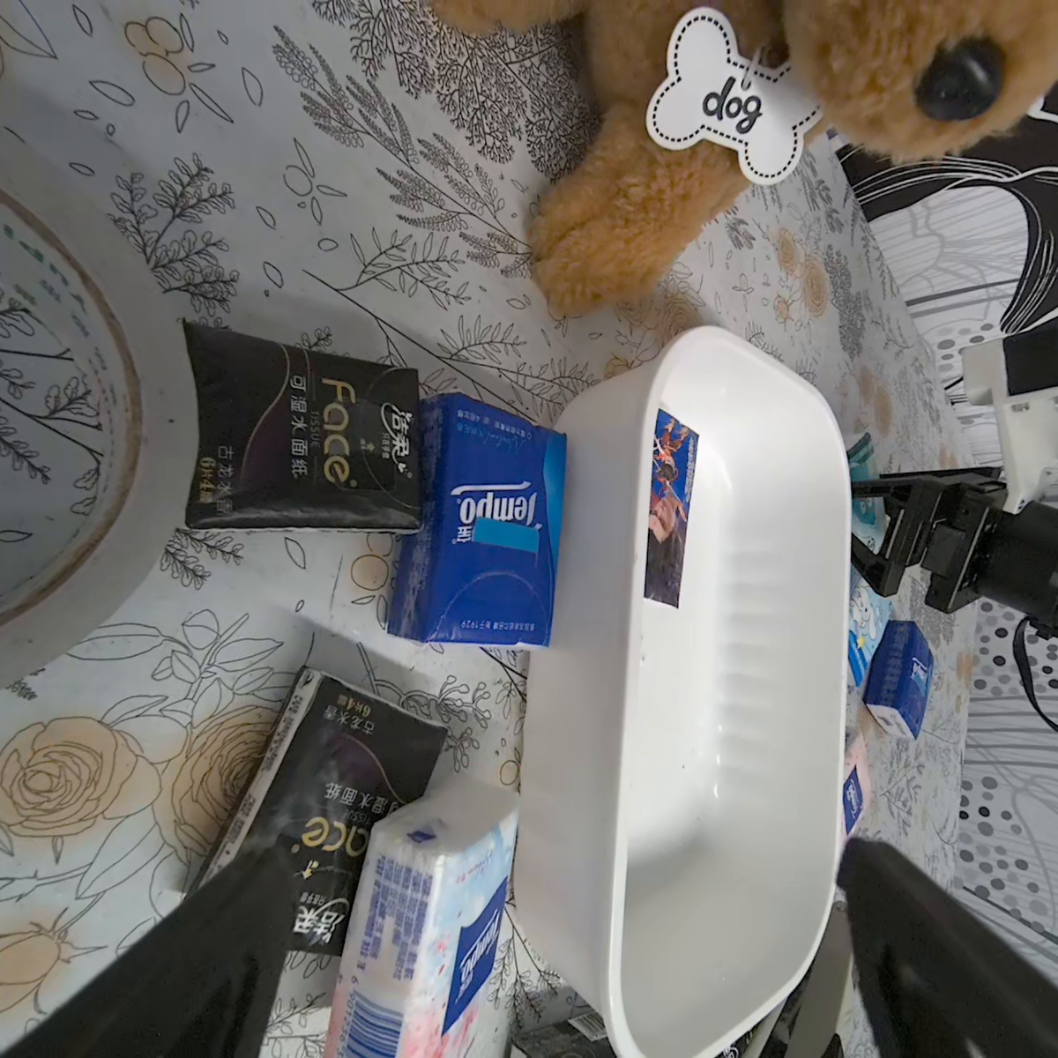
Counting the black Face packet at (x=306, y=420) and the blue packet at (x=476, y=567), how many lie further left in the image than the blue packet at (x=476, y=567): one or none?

One.

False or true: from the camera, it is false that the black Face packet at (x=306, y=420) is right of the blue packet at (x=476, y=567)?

True.

